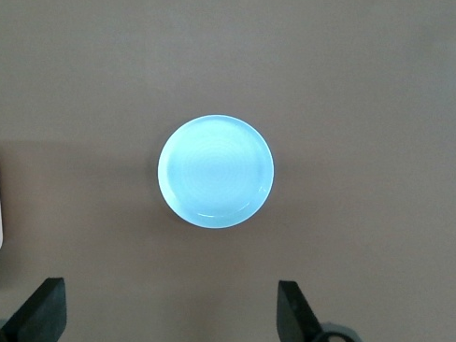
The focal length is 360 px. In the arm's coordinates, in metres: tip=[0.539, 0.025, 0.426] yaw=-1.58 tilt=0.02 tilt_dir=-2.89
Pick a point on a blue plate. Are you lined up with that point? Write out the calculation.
Blue plate: pixel (216, 161)
Where the gripper would land: (187, 158)
Offset right in the picture ~ 0.046 m
Offset up in the picture ~ -0.005 m
Picture right, in the arm's axes = (cos(yaw), sin(yaw)) = (cos(-1.58), sin(-1.58)) = (-0.009, -1.000)
Picture up, in the arm's axes = (-sin(yaw), cos(yaw)) = (1.000, -0.009)
Move = offset right * picture right + offset up * picture up = 0.046 * (-0.009, -1.000) + (-0.005) * (1.000, -0.009) = (-0.005, -0.046) m
Goal = tip + move = (0.539, 0.025) + (-0.005, -0.046) = (0.534, -0.021) m
Length of the move = sqrt((-0.005)**2 + (-0.046)**2) = 0.046 m
Lined up (within 0.02 m)? 0.046 >= 0.02, so no
